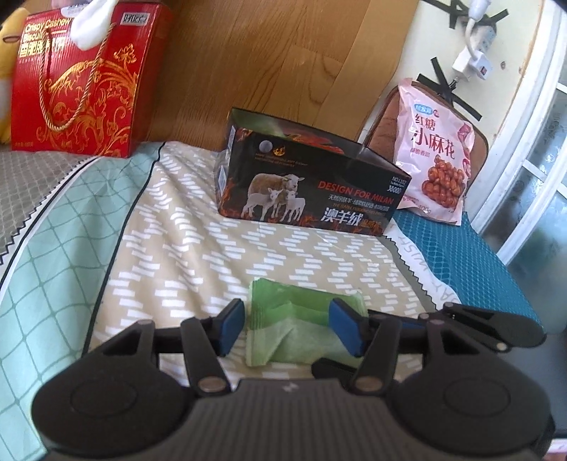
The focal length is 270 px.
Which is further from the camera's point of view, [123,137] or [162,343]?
[123,137]

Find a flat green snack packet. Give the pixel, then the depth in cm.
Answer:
[301, 315], 15.2 cm

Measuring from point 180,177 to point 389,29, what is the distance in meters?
0.39

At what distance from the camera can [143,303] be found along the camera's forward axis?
0.13 meters

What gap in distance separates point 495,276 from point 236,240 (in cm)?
42.1

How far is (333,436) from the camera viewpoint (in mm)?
42

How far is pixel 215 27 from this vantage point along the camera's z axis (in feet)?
0.86

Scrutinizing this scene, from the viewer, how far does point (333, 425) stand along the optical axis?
45 millimetres

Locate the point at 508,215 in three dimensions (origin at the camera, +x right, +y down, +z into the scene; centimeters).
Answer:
(57.6, -7.5, 51.7)

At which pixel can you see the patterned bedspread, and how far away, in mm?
(184, 248), 179 mm

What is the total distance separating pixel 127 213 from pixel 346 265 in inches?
7.63

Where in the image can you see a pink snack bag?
[435, 156]

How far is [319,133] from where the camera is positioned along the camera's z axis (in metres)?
0.31

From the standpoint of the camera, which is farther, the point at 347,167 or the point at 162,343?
the point at 347,167

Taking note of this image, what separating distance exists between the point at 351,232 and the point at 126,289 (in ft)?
0.76

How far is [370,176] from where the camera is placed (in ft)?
0.82

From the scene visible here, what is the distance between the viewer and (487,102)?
0.43 m

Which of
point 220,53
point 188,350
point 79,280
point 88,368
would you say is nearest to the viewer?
point 88,368

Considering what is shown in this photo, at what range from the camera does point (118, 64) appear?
19.0 cm

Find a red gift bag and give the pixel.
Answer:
[81,81]

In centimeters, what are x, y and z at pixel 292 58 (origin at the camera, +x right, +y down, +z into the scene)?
(0.4, -27.1, 31.7)
